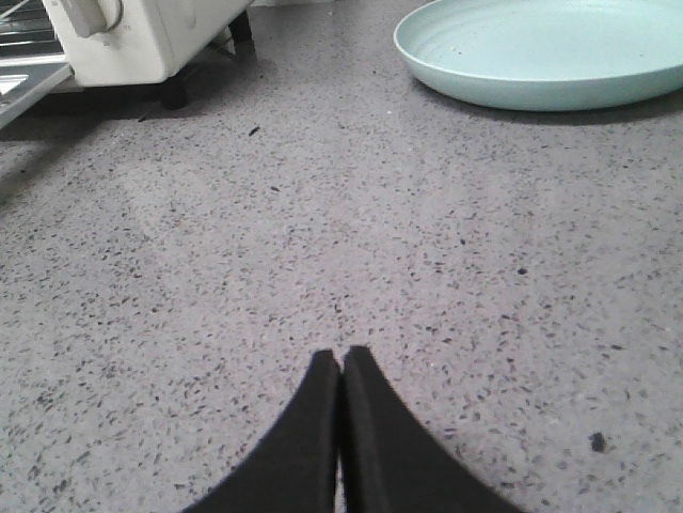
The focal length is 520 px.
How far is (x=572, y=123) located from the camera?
28.0cm

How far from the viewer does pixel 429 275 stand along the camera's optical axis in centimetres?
20.2

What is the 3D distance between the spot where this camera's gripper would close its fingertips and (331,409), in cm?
3.0

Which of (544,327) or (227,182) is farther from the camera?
(227,182)

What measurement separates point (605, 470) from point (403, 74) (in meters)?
0.29

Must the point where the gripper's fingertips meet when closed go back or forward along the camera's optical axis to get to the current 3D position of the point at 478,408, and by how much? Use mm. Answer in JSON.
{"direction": "forward", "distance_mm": 37}

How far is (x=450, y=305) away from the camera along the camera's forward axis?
7.41 inches

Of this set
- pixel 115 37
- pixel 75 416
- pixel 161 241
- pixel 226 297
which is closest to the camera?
pixel 75 416

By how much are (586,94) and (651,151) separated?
0.137ft

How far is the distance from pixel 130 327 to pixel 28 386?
38 mm

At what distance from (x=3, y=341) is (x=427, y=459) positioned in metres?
0.19

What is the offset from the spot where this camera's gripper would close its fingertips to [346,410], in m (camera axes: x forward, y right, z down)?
(-0.024, -0.001, -0.002)

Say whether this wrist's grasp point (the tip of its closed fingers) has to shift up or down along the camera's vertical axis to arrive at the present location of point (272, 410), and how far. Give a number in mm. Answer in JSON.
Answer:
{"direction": "down", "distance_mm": 20}

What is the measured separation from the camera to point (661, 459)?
13.6cm

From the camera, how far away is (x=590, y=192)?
230mm

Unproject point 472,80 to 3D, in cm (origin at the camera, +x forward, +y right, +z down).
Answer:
(28.1, 6.8, -8.8)

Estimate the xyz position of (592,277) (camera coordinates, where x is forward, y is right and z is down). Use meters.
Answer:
(0.190, 0.089, 0.011)

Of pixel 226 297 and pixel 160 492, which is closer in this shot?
pixel 160 492

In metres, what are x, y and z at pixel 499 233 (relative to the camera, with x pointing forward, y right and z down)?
(0.216, 0.064, -0.005)

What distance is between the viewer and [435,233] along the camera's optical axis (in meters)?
0.22

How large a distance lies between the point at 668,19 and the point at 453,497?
1.295 feet

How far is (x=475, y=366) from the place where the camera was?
166 millimetres

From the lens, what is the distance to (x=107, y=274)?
0.23 metres

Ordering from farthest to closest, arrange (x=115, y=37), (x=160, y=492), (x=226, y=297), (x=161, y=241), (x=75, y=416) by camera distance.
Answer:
(x=115, y=37) > (x=161, y=241) > (x=226, y=297) > (x=75, y=416) > (x=160, y=492)

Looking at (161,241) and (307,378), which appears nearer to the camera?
(307,378)

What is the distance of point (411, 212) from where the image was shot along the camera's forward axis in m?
0.24

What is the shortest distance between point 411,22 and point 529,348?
28.8cm
